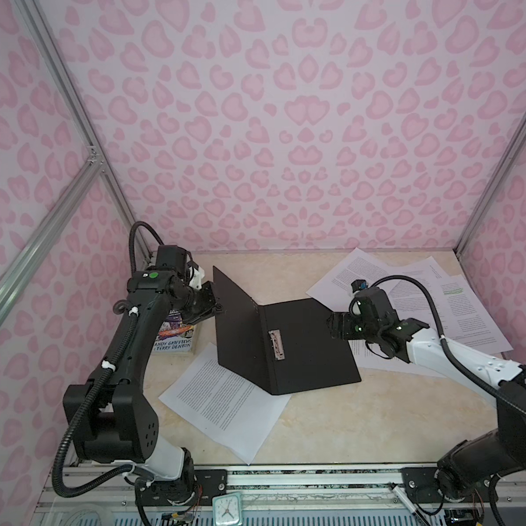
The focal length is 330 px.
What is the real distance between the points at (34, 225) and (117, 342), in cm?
46.1
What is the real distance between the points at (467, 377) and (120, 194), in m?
1.060
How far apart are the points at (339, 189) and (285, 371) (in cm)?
60.1
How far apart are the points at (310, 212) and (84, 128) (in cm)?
69.9
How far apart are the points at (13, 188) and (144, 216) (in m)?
0.463
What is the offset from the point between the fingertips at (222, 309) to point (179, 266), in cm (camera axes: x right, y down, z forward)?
-6.0, -10.3, -15.4
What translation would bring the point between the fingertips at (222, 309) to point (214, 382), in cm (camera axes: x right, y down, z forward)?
-3.7, 21.0, 7.8
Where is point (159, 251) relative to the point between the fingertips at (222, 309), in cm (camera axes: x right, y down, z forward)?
-9.4, -13.3, -17.1
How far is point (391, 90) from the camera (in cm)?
85.7
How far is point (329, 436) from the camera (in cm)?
82.4
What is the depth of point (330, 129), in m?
0.934
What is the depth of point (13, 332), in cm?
68.3
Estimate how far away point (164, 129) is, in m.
0.919
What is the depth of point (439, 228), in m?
1.202
